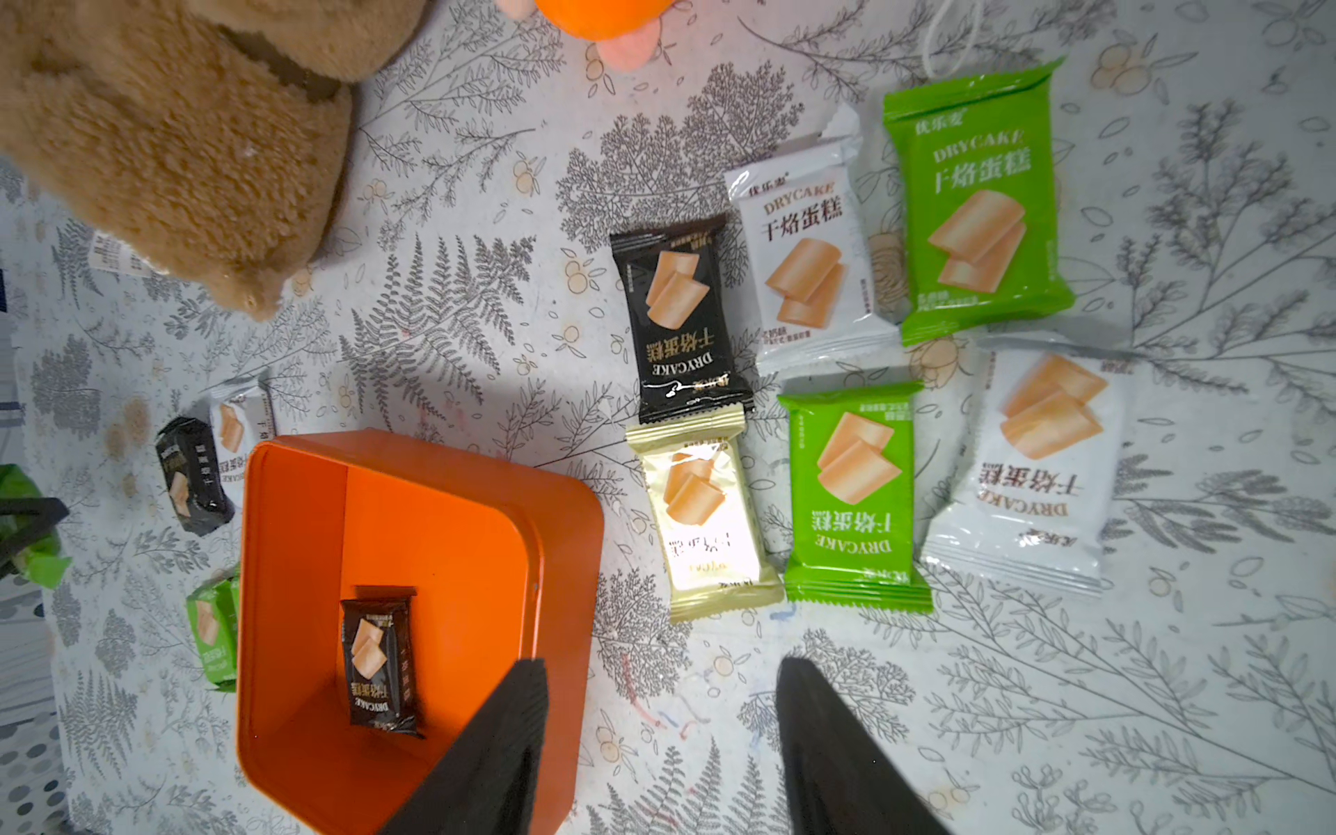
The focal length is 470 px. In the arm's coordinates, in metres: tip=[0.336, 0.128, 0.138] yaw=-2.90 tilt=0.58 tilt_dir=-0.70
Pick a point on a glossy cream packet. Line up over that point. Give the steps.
Glossy cream packet: pixel (721, 575)
Going straight down, the gripper lands at: (757, 548)
Gap right in the picture: about -0.016 m
Gap up in the picture: about -0.014 m
Picture right, in the arm's axes = (cos(yaw), sin(yaw)) = (cos(-2.90), sin(-2.90)) = (-0.971, -0.239)
Picture up, in the arm's axes = (-sin(yaw), cos(yaw)) = (0.239, -0.971)
Move = gap right * picture right + gap up * picture up = -0.016 * (-0.971, -0.239) + (-0.014) * (0.239, -0.971) = (0.012, 0.017) m
Goal = tip + move = (0.336, 0.128) + (0.012, 0.017) = (0.348, 0.145) m
Distance to move = sqrt(0.012^2 + 0.017^2) = 0.021 m
Already lined up (within 0.02 m)? 0.021 >= 0.02, so no
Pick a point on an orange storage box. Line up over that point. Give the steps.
Orange storage box: pixel (369, 509)
Going straight down, the gripper lands at: (757, 548)
Gap right in the picture: about -0.244 m
Gap up in the picture: about -0.005 m (as if seen from straight overhead; perspective puts the point's pixel above the landing spot)
Picture right, in the arm's axes = (cos(yaw), sin(yaw)) = (cos(-2.90), sin(-2.90)) = (-0.971, -0.239)
Picture up, in the arm's axes = (-sin(yaw), cos(yaw)) = (0.239, -0.971)
Move = gap right * picture right + gap up * picture up = -0.244 * (-0.971, -0.239) + (-0.005) * (0.239, -0.971) = (0.236, 0.063) m
Goal = tip + move = (0.336, 0.128) + (0.236, 0.063) = (0.572, 0.191) m
Distance to move = sqrt(0.236^2 + 0.063^2) = 0.244 m
Already lined up (within 0.02 m)? 0.244 >= 0.02, so no
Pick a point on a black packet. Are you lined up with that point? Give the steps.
Black packet: pixel (684, 358)
Going straight down, the gripper lands at: (757, 548)
Gap right in the picture: about -0.031 m
Gap up in the picture: about 0.075 m
Picture right, in the arm's axes = (cos(yaw), sin(yaw)) = (cos(-2.90), sin(-2.90)) = (-0.971, -0.239)
Picture up, in the arm's axes = (-sin(yaw), cos(yaw)) = (0.239, -0.971)
Move = gap right * picture right + gap up * picture up = -0.031 * (-0.971, -0.239) + 0.075 * (0.239, -0.971) = (0.048, -0.065) m
Goal = tip + move = (0.336, 0.128) + (0.048, -0.065) = (0.384, 0.063) m
Distance to move = sqrt(0.048^2 + (-0.065)^2) = 0.081 m
Lined up (within 0.02 m)? 0.081 >= 0.02, so no
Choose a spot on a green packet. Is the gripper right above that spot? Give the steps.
Green packet: pixel (971, 131)
Going straight down, the gripper lands at: (757, 548)
Gap right in the picture: about 0.073 m
Gap up in the picture: about 0.144 m
Picture right, in the arm's axes = (cos(yaw), sin(yaw)) = (cos(-2.90), sin(-2.90)) = (-0.971, -0.239)
Picture up, in the arm's axes = (-sin(yaw), cos(yaw)) = (0.239, -0.971)
Move = gap right * picture right + gap up * picture up = 0.073 * (-0.971, -0.239) + 0.144 * (0.239, -0.971) = (-0.036, -0.157) m
Goal = tip + move = (0.336, 0.128) + (-0.036, -0.157) = (0.300, -0.029) m
Distance to move = sqrt((-0.036)^2 + (-0.157)^2) = 0.161 m
Lined up (within 0.02 m)? 0.161 >= 0.02, so no
